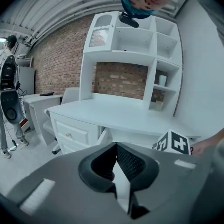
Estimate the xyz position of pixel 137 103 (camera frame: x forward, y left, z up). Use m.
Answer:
(0.798, -0.324, 0.104)

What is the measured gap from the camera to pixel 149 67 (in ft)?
1.912

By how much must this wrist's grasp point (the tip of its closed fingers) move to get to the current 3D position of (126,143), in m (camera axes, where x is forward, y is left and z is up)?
(-0.012, -0.006, 0.003)

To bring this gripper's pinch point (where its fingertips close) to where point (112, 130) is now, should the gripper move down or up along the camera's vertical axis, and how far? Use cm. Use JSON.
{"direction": "down", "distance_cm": 4.9}

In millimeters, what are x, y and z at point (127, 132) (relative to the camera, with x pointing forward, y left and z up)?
(344, -81, -111)

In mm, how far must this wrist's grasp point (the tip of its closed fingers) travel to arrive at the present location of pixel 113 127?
173

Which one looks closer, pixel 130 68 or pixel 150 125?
pixel 150 125

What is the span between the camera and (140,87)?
0.814m

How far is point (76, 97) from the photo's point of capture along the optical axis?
3.320 feet

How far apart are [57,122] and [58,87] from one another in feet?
3.876

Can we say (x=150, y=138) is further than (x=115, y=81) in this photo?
No

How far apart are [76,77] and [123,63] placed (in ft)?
2.623

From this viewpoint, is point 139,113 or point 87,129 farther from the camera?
point 139,113

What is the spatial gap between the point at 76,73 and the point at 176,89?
4.604ft

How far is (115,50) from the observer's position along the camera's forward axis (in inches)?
18.98

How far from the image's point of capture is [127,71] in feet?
2.589

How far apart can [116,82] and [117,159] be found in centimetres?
91.2

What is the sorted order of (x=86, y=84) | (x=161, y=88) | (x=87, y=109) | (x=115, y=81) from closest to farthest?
(x=87, y=109), (x=161, y=88), (x=86, y=84), (x=115, y=81)

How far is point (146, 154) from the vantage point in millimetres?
62

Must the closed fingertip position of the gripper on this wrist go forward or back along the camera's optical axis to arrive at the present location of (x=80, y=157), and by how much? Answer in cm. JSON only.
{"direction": "back", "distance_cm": 4.8}

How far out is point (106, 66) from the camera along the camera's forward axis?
2.703 feet

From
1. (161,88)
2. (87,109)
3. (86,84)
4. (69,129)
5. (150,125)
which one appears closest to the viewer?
(150,125)

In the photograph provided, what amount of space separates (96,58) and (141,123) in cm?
86.9

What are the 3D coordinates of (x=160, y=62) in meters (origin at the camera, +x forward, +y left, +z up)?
(0.434, -0.440, 0.473)

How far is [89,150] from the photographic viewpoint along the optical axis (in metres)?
0.078

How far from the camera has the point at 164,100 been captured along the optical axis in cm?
67.4

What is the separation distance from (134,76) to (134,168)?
949 mm
